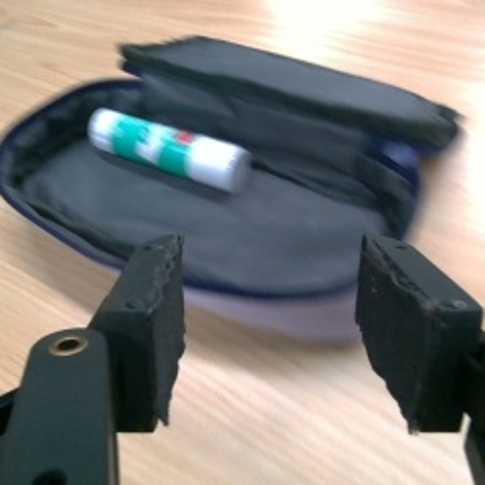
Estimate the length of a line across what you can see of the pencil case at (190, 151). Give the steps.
Physical span ≈ 21.2 cm
Endpoints: (56, 97), (400, 237)
Span in the image = √((400 - 56)² + (237 - 97)²) = 371 px
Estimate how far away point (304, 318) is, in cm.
18.3
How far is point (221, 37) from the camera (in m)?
0.38
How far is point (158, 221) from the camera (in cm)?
24.0
